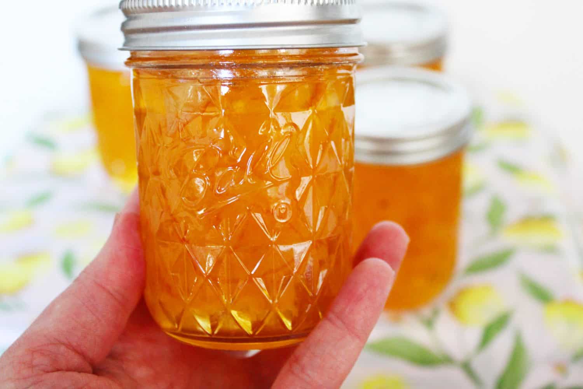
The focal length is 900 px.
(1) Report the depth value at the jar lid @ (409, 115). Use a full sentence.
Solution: The jar lid @ (409, 115) has a depth from the camera of 44.4 cm.
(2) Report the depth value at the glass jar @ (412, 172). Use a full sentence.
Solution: The glass jar @ (412, 172) has a depth from the camera of 42.9 cm.
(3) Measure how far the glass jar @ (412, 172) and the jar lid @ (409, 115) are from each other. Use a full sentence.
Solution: Between the glass jar @ (412, 172) and the jar lid @ (409, 115), the distance is 3.2 cm.
